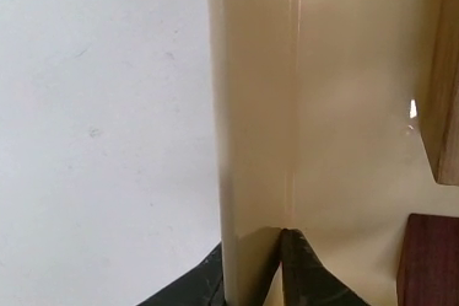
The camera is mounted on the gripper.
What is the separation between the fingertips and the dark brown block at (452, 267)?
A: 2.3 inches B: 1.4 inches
A: 2.3 inches

